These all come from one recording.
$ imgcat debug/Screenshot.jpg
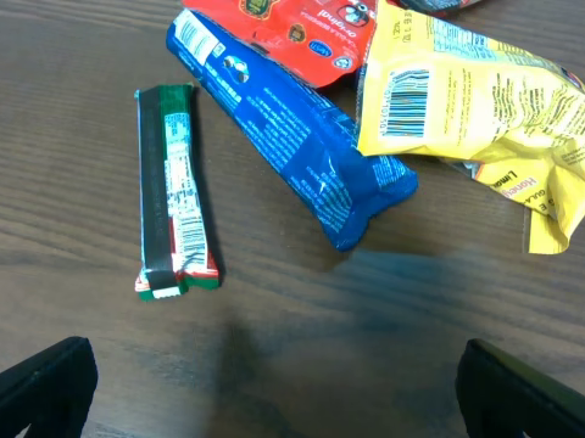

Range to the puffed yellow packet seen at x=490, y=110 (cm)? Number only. 18.1
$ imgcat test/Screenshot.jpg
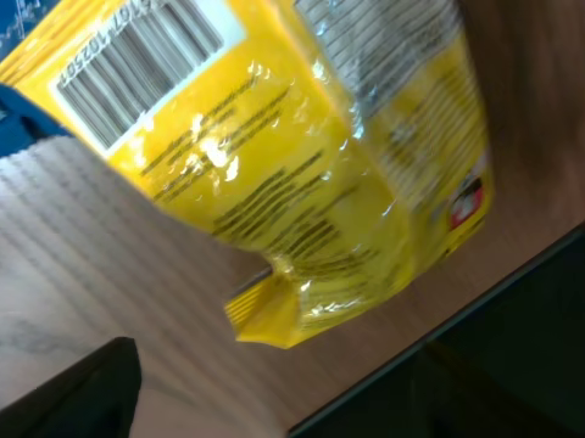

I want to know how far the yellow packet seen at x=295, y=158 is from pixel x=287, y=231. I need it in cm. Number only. 1.8
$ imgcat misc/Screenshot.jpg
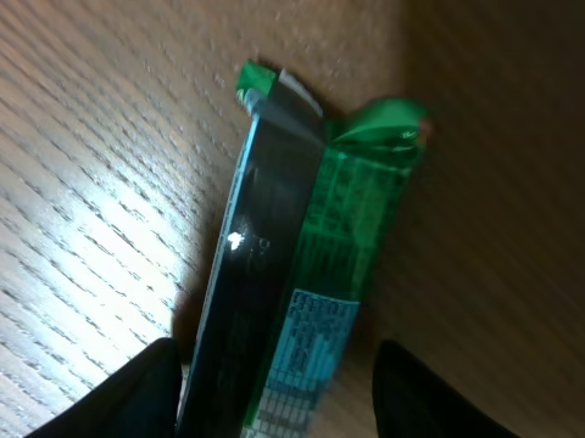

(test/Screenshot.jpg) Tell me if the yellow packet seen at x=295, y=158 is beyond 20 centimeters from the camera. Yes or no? No.
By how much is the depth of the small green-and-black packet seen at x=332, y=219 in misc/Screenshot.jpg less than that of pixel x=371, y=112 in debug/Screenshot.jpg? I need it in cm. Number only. 11.6
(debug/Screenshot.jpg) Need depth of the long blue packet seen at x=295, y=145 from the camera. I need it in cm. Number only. 19.5
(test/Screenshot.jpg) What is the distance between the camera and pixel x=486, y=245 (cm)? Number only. 18.5
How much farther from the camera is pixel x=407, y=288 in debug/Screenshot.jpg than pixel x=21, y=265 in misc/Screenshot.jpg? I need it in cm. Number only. 10.4
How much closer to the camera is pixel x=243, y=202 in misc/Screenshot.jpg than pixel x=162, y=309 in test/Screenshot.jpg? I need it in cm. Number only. 8.6
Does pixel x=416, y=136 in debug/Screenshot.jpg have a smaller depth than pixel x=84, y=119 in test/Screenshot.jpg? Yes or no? No.
